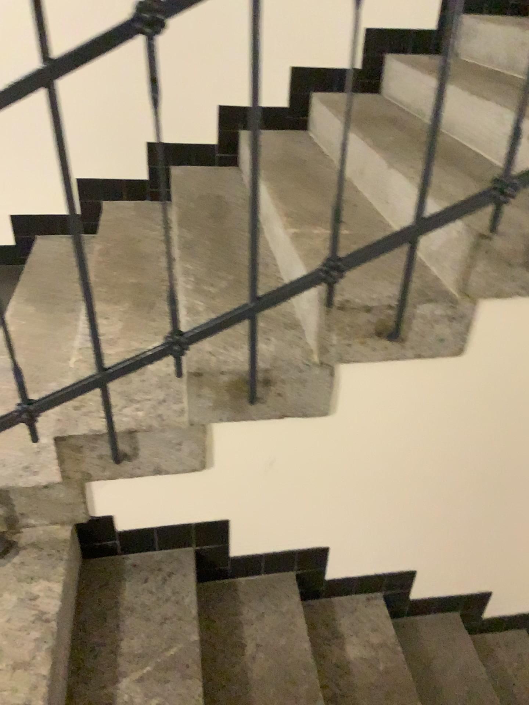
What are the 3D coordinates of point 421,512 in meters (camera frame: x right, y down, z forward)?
(0.46, 0.49, 1.71)

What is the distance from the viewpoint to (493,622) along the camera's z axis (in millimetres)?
2068

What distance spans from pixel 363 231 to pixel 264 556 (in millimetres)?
970

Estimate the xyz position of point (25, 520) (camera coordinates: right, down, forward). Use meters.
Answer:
(-0.58, 0.43, 1.43)

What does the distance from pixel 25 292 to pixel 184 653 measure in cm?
141

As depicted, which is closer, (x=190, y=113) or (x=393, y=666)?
(x=393, y=666)

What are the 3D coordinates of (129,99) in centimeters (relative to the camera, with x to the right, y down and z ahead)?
(-55, -100, 238)

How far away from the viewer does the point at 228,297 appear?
1549mm

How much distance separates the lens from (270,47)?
2318 mm

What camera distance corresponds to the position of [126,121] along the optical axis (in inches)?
95.0

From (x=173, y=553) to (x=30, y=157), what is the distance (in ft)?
5.77

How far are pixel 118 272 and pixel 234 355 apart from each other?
84 centimetres

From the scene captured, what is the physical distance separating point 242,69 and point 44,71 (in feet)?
5.68

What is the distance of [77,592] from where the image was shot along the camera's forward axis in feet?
4.82

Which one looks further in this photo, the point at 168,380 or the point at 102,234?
the point at 102,234

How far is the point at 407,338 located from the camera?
4.27 feet

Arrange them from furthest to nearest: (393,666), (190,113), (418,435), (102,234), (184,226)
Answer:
1. (190,113)
2. (102,234)
3. (184,226)
4. (393,666)
5. (418,435)

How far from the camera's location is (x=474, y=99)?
6.71 feet

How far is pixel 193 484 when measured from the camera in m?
1.50

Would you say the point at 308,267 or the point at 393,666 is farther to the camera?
the point at 393,666

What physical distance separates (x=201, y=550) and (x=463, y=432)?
79cm

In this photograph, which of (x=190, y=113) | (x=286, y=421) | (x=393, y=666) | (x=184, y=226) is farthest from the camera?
(x=190, y=113)

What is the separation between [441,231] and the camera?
1363 millimetres
